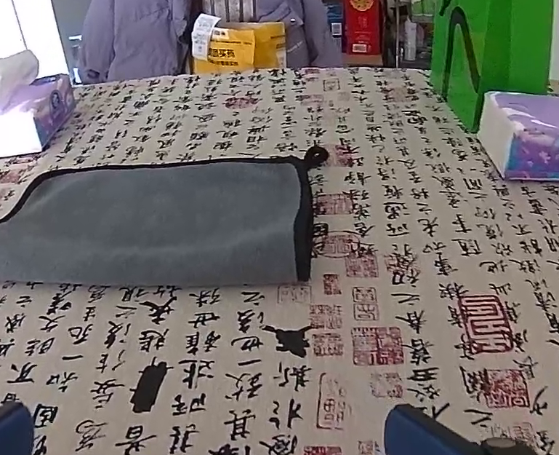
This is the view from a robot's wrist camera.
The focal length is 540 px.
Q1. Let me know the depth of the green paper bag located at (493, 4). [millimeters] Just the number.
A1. 523

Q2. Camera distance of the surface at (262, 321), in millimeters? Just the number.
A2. 383

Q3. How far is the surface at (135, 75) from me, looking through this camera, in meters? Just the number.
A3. 1.170

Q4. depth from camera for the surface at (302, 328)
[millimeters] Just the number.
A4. 377

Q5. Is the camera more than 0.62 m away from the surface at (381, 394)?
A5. No

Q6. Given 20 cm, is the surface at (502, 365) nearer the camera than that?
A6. No

